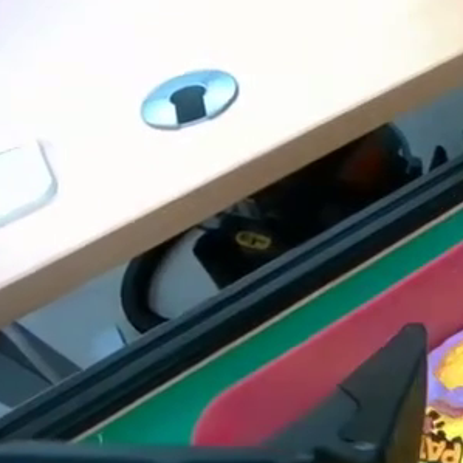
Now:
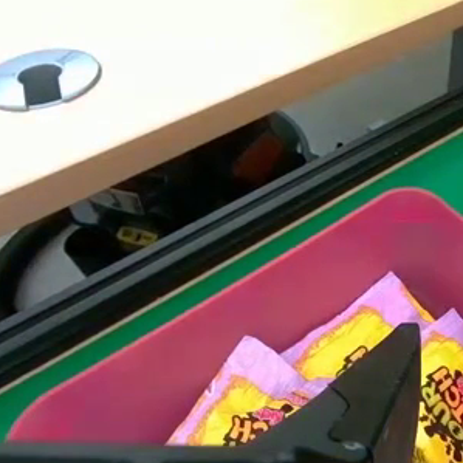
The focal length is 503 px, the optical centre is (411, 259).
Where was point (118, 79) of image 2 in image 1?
[255, 95]
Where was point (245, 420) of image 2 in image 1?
hidden
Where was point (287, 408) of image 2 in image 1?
[434, 415]
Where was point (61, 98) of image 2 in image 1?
[206, 115]
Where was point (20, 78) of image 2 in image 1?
[172, 99]
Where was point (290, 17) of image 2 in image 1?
[407, 25]
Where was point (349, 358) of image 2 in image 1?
out of view
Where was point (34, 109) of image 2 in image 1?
[184, 126]
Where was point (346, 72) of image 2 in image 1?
out of view
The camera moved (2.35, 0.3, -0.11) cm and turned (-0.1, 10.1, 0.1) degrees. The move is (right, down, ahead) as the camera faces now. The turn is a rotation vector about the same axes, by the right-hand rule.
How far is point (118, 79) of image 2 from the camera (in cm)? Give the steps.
Match in image 1: (255, 95)
Lens distortion: small
Corrected for the turn = (255, 95) rotated by (0.1, -10.1, -0.1) degrees = (151, 82)
Disparity in x = 151 − 118 = 33 px
Pixels from centre = 151 − 411 = -260 px
Depth = (focal length × move right − pixels from centre × move ahead) ÷ disparity = (503 × 2.35 − (-260) × (-0.11)) ÷ 33 = (1182.05 − 28.6) ÷ 33 = 1153.45 ÷ 33 = 35.0 cm
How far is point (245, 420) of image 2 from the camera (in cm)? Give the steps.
Match in image 1: hidden, so can't triangulate
Estimated depth ≈ 20.2 cm
